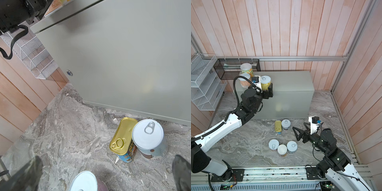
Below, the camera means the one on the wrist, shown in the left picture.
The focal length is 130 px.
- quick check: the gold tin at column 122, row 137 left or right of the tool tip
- right
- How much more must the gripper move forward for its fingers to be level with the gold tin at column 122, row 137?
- 19.9 centimeters
